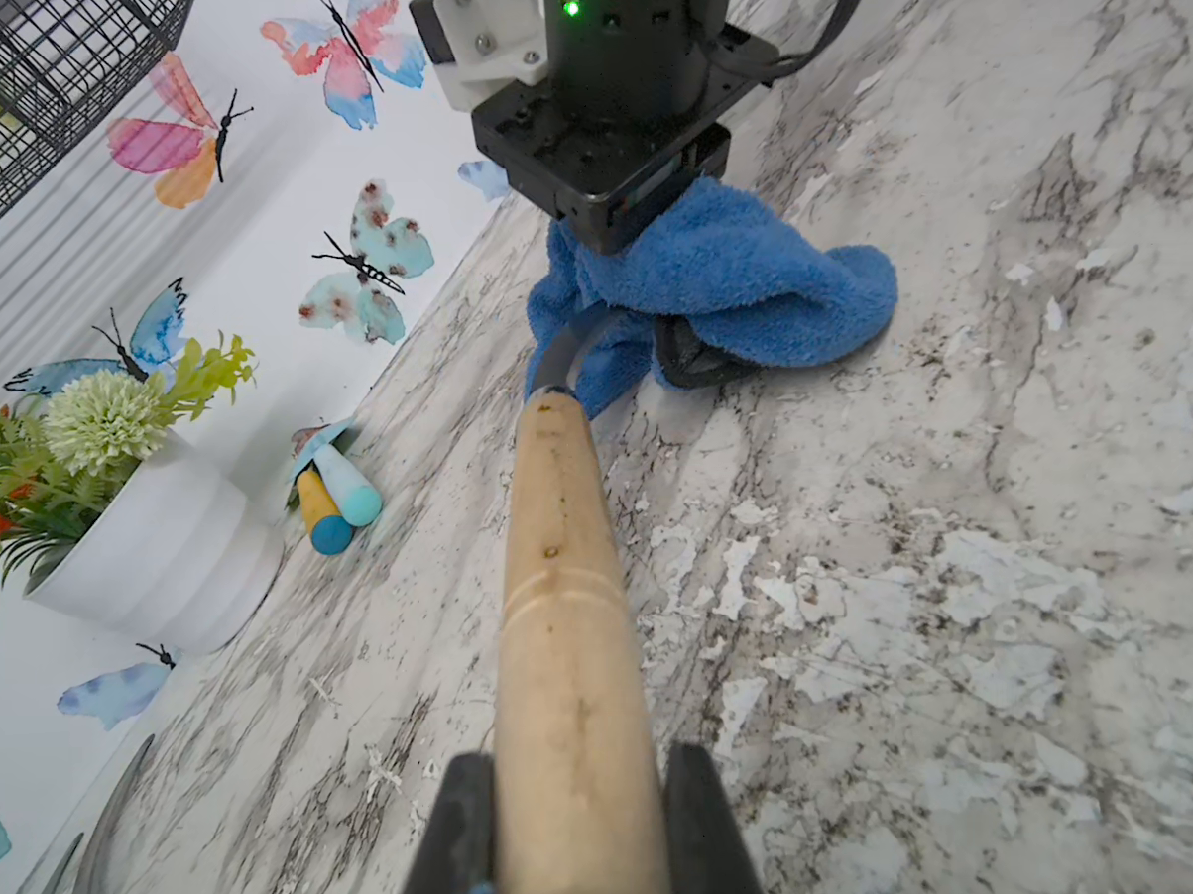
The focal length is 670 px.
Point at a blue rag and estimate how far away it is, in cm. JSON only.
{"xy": [778, 301], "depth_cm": 22.6}
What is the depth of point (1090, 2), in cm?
25.8
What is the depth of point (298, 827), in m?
0.28
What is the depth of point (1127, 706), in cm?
13.2
